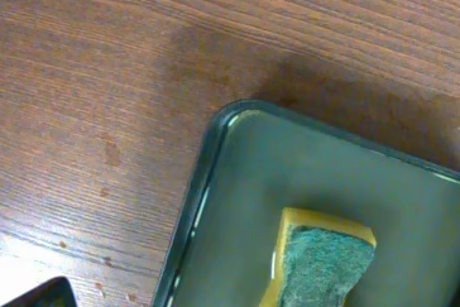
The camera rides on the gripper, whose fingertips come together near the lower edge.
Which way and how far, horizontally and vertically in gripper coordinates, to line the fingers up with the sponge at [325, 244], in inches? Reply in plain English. It's 1.0in right and 3.0in down.
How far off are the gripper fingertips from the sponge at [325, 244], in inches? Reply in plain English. 5.5in in a straight line.
